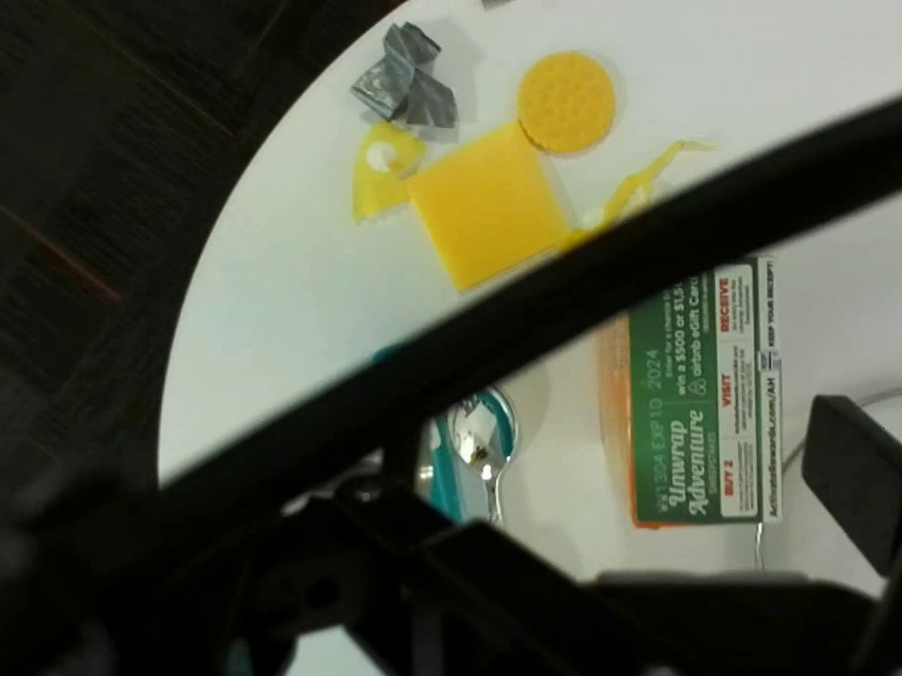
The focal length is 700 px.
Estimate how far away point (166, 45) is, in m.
1.078
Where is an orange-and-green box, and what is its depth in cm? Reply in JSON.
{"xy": [702, 407], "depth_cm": 23.4}
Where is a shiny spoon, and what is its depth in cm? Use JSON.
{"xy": [481, 436], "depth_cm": 34.7}
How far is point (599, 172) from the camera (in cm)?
34.5
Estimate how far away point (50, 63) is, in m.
1.099
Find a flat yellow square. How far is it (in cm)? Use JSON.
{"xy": [489, 207], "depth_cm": 34.7}
